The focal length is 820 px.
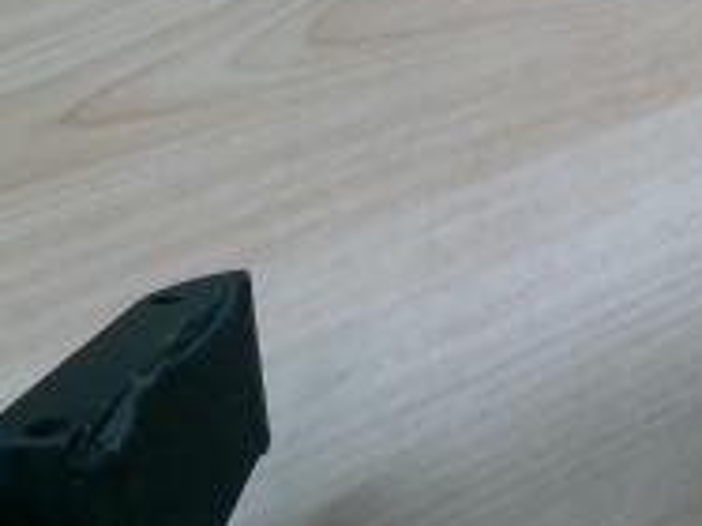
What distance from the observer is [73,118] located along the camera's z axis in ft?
0.530

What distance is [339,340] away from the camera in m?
0.126

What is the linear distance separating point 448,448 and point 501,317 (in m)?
0.022

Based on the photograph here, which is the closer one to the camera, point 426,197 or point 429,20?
point 426,197

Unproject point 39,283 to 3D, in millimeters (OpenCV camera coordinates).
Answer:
(-48, 4, 143)

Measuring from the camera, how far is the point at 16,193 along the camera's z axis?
154mm

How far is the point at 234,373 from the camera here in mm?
93

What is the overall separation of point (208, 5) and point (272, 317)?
7.3cm

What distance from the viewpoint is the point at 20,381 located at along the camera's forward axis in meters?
0.133

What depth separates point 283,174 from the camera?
146 mm

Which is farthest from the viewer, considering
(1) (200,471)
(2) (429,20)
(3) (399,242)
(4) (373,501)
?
(2) (429,20)

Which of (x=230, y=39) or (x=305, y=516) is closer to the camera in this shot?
(x=305, y=516)

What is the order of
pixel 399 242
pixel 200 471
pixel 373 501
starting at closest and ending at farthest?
pixel 200 471 → pixel 373 501 → pixel 399 242

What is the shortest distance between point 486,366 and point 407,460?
0.018m

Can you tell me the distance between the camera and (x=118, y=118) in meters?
0.159

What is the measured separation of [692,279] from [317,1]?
0.092 metres

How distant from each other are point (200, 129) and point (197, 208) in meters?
0.017

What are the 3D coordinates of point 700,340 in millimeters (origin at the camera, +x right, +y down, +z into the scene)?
(51, 11, 113)

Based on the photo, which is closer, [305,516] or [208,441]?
[208,441]

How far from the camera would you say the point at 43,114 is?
0.163 metres

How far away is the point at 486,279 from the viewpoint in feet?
0.415

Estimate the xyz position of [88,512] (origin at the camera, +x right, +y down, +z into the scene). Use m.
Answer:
(-0.021, 0.020, 0.069)

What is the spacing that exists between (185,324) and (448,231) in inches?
2.24
